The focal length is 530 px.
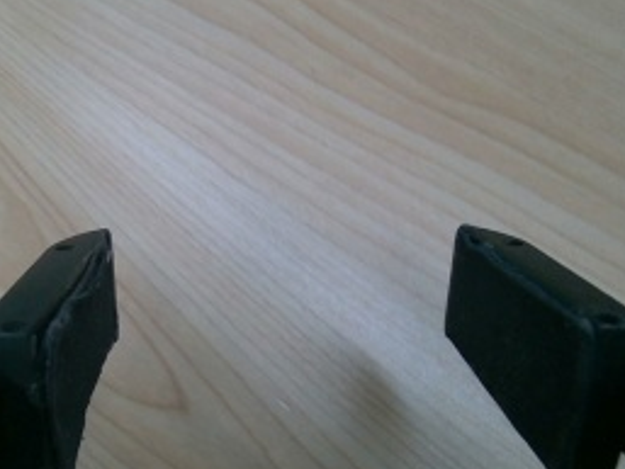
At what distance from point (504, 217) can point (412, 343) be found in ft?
0.157

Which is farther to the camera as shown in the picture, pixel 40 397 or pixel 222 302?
pixel 222 302

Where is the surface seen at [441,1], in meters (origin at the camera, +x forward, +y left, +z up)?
(0.195, -0.045, 0.084)

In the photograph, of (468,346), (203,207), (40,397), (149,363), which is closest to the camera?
(40,397)

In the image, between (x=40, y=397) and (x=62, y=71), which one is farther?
(x=62, y=71)

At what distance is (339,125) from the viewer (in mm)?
162

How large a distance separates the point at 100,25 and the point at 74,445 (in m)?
0.144

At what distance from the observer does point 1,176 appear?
0.136 m

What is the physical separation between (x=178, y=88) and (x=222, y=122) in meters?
0.019

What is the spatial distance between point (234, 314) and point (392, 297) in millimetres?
41

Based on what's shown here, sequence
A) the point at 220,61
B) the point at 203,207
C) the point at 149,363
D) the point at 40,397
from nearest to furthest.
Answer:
the point at 40,397 → the point at 149,363 → the point at 203,207 → the point at 220,61

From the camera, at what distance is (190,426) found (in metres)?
0.116

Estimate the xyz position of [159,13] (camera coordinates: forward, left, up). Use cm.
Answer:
(17.3, 5.2, 7.6)

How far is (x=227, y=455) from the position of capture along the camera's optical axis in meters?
0.115

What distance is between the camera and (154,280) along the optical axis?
13.0 centimetres

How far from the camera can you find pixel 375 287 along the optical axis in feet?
0.457

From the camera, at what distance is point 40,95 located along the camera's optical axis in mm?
150

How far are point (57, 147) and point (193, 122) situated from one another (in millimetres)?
40

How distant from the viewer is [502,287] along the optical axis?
3.41 inches

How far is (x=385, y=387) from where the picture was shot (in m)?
0.128

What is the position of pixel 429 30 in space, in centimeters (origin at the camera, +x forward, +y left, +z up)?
(18.7, -3.9, 7.0)

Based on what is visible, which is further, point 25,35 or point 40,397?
point 25,35
